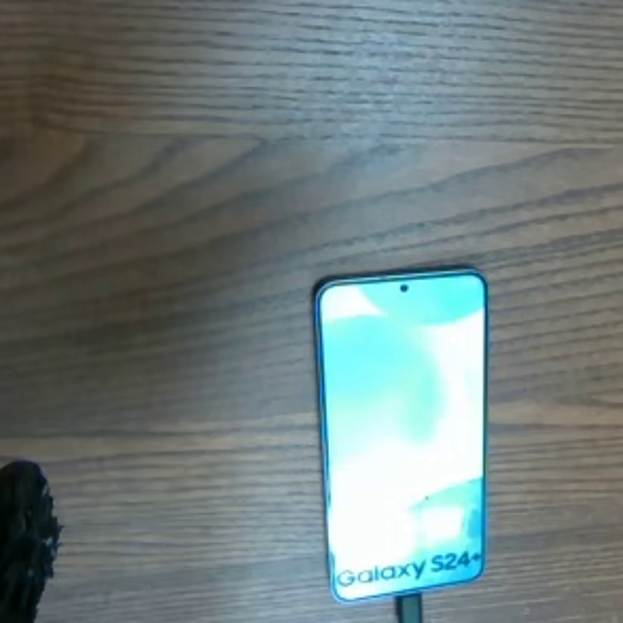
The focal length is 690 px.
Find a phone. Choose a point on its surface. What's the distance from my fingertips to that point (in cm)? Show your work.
Where the fingertips would meet: pixel (382, 503), depth ≈ 9.5 cm
Phone: pixel (399, 323), depth ≈ 29.4 cm
Ahead = object depth - fingertip depth = 29.4 - 9.5 = 19.9 cm
Right of the fingertips ≈ 0.5 cm
Down from the fingertips ≈ -0.7 cm
Distance = √(ahead² + right² + down²) = √(19.9² + 0.5² + (-0.7)²) = 19.9 cm
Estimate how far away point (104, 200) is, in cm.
26.5
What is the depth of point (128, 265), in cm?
27.3
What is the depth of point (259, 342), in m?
0.292
